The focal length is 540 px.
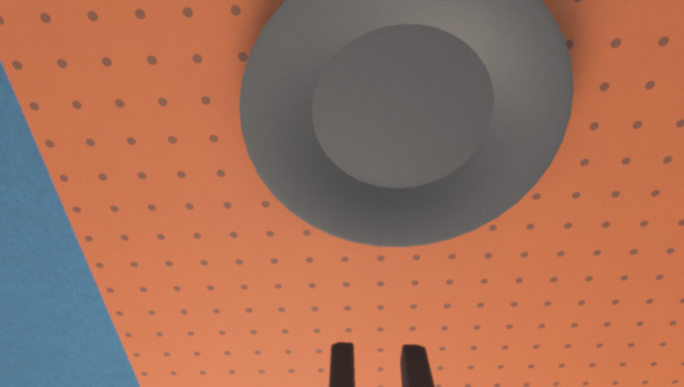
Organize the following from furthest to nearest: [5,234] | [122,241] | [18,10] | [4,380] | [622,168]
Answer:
1. [4,380]
2. [5,234]
3. [122,241]
4. [622,168]
5. [18,10]

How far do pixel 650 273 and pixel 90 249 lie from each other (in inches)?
16.49

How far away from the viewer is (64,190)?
36.5cm

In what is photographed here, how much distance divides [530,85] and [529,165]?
5.3cm

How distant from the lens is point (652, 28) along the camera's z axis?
0.298 metres

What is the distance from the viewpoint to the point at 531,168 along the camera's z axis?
33.4 cm

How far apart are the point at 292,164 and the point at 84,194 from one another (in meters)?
0.149

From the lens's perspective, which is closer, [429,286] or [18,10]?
[18,10]

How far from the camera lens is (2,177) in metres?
1.389

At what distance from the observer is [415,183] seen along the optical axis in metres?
0.354

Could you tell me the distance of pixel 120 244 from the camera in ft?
1.288

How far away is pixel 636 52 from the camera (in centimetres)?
30.6

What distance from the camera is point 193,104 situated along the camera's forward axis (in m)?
0.326

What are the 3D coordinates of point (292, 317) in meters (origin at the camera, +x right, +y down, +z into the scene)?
(-0.040, 0.101, 0.437)

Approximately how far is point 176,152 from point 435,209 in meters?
0.174

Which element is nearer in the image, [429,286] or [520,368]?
[429,286]

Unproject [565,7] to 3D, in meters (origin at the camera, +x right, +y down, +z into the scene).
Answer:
(0.121, -0.101, 0.291)
